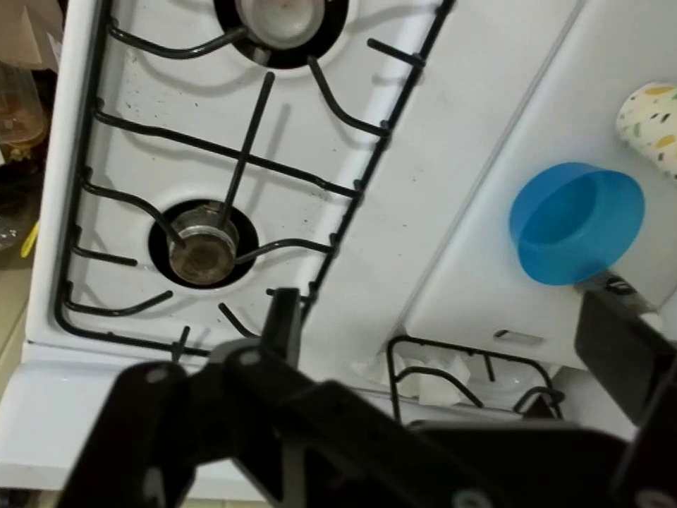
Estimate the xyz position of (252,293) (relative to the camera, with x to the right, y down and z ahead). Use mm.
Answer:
(-89, 40, 531)

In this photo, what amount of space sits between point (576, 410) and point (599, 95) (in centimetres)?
36.5

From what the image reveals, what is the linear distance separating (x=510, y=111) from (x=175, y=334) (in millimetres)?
391

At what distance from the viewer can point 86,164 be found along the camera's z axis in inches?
17.08

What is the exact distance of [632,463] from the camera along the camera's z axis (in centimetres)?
7.6

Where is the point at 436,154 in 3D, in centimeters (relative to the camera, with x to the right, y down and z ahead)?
(8.9, -9.1, 47.1)

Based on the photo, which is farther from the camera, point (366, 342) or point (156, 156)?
point (366, 342)

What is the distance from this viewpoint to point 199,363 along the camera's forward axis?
553mm

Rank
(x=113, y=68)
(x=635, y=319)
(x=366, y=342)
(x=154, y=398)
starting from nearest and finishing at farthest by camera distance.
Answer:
1. (x=154, y=398)
2. (x=635, y=319)
3. (x=113, y=68)
4. (x=366, y=342)

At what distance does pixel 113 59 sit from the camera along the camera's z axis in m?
0.396

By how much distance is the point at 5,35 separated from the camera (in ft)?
1.766

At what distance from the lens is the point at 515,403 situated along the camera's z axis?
636mm

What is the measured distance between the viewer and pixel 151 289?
50.4cm

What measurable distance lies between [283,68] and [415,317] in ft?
0.943

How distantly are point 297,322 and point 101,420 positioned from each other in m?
0.064

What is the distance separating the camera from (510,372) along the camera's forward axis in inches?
24.21

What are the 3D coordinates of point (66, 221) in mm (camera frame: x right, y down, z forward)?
(-232, -28, 441)

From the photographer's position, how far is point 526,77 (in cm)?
43.9

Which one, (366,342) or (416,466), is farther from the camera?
(366,342)

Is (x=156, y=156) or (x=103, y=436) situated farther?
(x=156, y=156)

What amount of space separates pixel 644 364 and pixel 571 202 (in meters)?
0.396

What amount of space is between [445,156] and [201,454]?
40.3 cm

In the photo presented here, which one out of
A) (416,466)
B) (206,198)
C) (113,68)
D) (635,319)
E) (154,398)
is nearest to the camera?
(416,466)
